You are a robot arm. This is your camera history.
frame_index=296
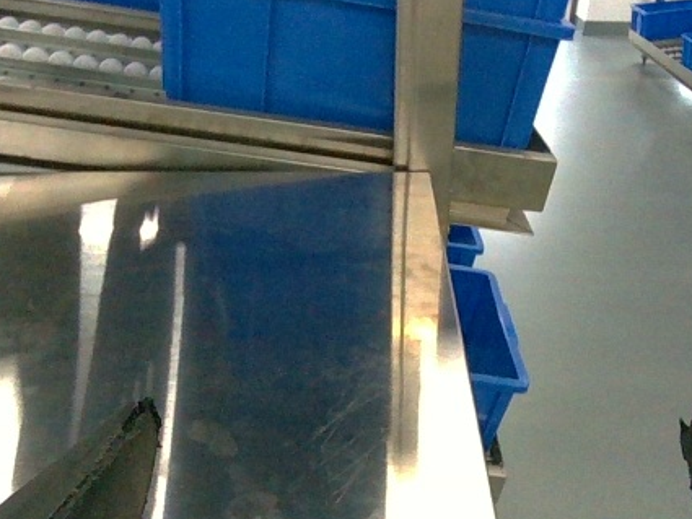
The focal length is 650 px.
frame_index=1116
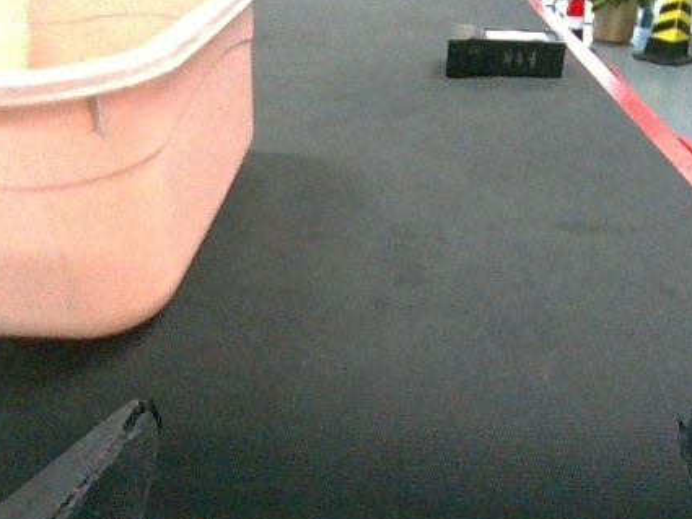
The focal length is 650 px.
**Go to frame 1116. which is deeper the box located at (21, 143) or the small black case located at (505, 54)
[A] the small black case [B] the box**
A

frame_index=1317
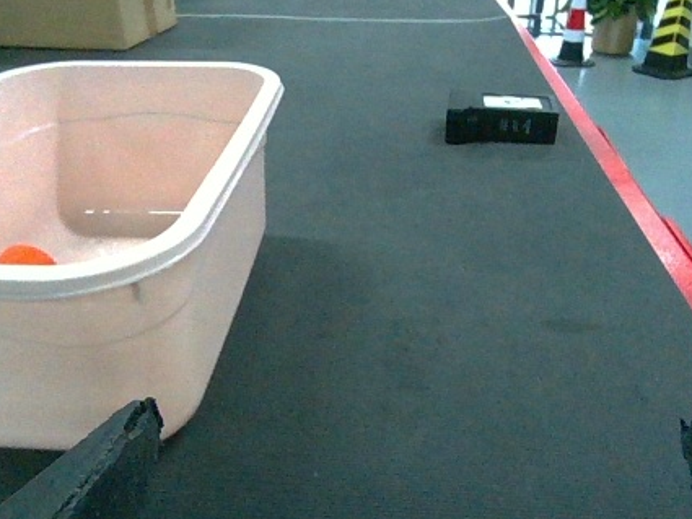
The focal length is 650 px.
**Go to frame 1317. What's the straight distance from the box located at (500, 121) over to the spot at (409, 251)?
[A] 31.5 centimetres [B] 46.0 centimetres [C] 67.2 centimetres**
A

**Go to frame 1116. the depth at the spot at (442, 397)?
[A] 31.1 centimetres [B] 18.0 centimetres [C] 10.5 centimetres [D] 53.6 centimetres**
A

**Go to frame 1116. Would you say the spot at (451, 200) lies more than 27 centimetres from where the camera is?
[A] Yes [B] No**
A

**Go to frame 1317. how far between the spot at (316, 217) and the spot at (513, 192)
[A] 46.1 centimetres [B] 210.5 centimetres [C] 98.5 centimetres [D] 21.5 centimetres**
D

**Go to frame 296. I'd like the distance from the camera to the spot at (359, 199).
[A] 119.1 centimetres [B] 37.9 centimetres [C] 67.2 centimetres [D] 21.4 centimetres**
C

